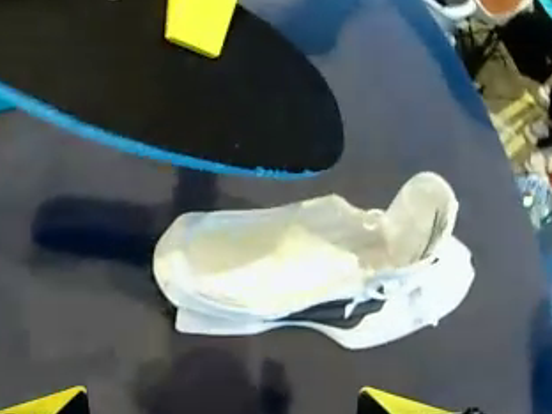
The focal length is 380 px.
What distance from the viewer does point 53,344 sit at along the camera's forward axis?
0.277m

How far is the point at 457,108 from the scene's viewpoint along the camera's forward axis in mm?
499

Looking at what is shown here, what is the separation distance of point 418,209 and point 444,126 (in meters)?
0.301

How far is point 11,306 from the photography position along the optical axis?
0.282 metres

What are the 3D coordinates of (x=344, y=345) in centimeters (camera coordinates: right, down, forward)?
(6.5, 12.5, 32.3)

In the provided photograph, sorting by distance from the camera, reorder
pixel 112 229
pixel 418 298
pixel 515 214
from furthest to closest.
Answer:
pixel 515 214, pixel 112 229, pixel 418 298

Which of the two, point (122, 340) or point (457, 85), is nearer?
point (122, 340)

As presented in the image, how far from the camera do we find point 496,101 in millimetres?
1784

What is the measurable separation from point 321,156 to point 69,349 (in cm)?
27.7

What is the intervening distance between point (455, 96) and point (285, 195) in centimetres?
33.8

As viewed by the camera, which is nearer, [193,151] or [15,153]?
[193,151]

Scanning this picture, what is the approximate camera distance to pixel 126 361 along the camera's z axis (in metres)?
0.285

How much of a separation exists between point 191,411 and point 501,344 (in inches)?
13.55

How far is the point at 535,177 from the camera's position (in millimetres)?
1066

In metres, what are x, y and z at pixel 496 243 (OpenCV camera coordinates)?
(0.278, 0.036, 0.410)

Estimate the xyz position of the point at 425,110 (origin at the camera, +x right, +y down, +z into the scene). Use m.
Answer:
(0.209, -0.137, 0.481)

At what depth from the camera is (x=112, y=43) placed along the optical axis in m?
0.100

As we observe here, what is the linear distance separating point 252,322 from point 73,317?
0.163 metres

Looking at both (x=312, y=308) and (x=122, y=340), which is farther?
(x=122, y=340)

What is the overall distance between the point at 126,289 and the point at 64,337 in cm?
7.4

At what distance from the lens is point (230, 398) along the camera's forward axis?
0.288m

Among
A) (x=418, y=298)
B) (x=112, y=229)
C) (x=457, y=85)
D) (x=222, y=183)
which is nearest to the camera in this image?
(x=418, y=298)

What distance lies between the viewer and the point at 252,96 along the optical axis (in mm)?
137
